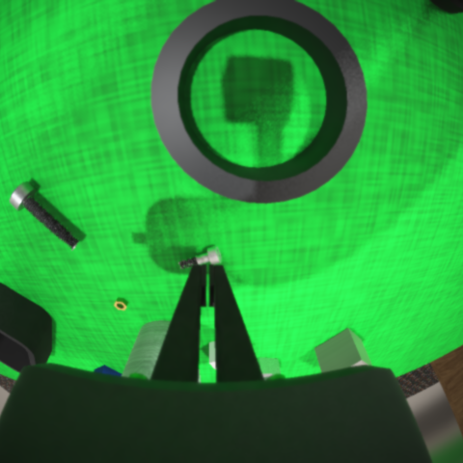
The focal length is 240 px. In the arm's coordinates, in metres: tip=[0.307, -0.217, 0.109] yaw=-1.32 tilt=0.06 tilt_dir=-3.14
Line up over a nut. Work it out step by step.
Nut: at (121, 303)
Going straight down, the gripper lands at: (208, 237)
Gap right in the picture ~ -0.069 m
Gap up in the picture ~ -0.061 m
Picture right, in the arm's axes = (cos(yaw), sin(yaw)) = (cos(-1.32), sin(-1.32)) = (0.248, -0.969)
Picture up, in the arm's axes = (-sin(yaw), cos(yaw)) = (0.969, 0.248)
Move = gap right * picture right + gap up * picture up = -0.069 * (0.248, -0.969) + (-0.061) * (0.969, 0.248) = (-0.076, 0.052) m
New position = tip + move = (0.307, -0.217) + (-0.076, 0.052) = (0.231, -0.165) m
Length of the move = sqrt((-0.076)**2 + 0.052**2) = 0.092 m
Lined up already (within 0.02 m)? 0.092 >= 0.02, so no
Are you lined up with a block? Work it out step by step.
Block: at (341, 352)
Going straight down, the gripper lands at: (208, 237)
Gap right in the picture ~ 0.131 m
Gap up in the picture ~ -0.116 m
Picture right, in the arm's axes = (cos(yaw), sin(yaw)) = (cos(-1.32), sin(-1.32)) = (0.248, -0.969)
Picture up, in the arm's axes = (-sin(yaw), cos(yaw)) = (0.969, 0.248)
Move = gap right * picture right + gap up * picture up = 0.131 * (0.248, -0.969) + (-0.116) * (0.969, 0.248) = (-0.080, -0.156) m
New position = tip + move = (0.307, -0.217) + (-0.080, -0.156) = (0.227, -0.373) m
Length of the move = sqrt((-0.080)**2 + (-0.156)**2) = 0.175 m
Lined up (within 0.02 m)? 0.175 >= 0.02, so no
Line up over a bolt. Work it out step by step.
Bolt: at (203, 258)
Going straight down, the gripper lands at: (208, 237)
Gap right in the picture ~ -0.004 m
Gap up in the picture ~ -0.010 m
Picture right, in the arm's axes = (cos(yaw), sin(yaw)) = (cos(-1.32), sin(-1.32)) = (0.248, -0.969)
Picture up, in the arm's axes = (-sin(yaw), cos(yaw)) = (0.969, 0.248)
Move = gap right * picture right + gap up * picture up = -0.004 * (0.248, -0.969) + (-0.010) * (0.969, 0.248) = (-0.011, 0.001) m
New position = tip + move = (0.307, -0.217) + (-0.011, 0.001) = (0.296, -0.216) m
Length of the move = sqrt((-0.011)**2 + 0.001**2) = 0.011 m
Lined up already (within 0.02 m)? 0.011 < 0.02, so yes
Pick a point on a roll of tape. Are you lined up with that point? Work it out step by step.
Roll of tape: at (331, 68)
Going straight down, the gripper lands at: (208, 237)
Gap right in the picture ~ 0.056 m
Gap up in the picture ~ 0.104 m
Picture right, in the arm's axes = (cos(yaw), sin(yaw)) = (cos(-1.32), sin(-1.32)) = (0.248, -0.969)
Picture up, in the arm's axes = (-sin(yaw), cos(yaw)) = (0.969, 0.248)
Move = gap right * picture right + gap up * picture up = 0.056 * (0.248, -0.969) + 0.104 * (0.969, 0.248) = (0.115, -0.028) m
New position = tip + move = (0.307, -0.217) + (0.115, -0.028) = (0.422, -0.245) m
Length of the move = sqrt(0.115**2 + (-0.028)**2) = 0.118 m
Lined up (within 0.02 m)? 0.118 >= 0.02, so no
